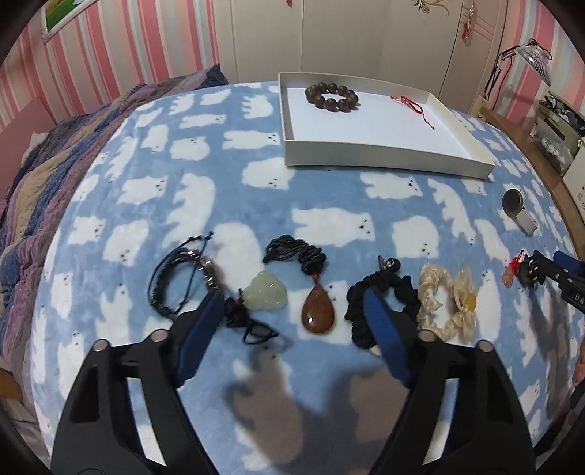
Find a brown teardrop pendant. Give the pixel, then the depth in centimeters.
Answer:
[317,314], 15.4 centimeters

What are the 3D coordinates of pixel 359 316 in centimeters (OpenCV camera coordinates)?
(4.8, 5.9, 14.9)

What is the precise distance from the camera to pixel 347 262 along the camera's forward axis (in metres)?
0.19

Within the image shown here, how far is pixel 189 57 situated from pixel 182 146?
1.61 m

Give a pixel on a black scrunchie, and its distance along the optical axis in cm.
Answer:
(402, 292), 16.1 cm

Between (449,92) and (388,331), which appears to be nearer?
(388,331)

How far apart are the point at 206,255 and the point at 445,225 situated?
0.25 meters

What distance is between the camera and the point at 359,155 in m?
0.23

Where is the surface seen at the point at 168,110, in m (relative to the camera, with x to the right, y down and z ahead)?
(-0.229, -0.227, 0.326)

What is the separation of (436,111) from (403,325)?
0.48m

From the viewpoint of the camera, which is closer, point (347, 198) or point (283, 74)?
point (347, 198)

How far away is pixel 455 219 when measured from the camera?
0.22 m

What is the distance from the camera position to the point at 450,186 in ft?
0.81

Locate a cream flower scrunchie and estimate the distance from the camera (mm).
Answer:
(446,303), 164 mm

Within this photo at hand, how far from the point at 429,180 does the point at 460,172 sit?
0.07 m

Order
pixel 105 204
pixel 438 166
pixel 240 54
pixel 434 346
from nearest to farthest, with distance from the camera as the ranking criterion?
pixel 434 346 < pixel 105 204 < pixel 438 166 < pixel 240 54

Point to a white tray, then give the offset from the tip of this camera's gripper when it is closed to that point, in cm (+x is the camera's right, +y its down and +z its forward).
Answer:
(384,159), offset (10.7, -12.0, 10.6)

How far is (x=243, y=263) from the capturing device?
18.3 cm

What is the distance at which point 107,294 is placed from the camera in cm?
15.5

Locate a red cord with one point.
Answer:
(413,106)

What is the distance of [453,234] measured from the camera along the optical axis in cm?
20.5

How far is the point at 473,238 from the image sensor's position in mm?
202

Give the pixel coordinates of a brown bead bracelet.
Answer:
[332, 95]
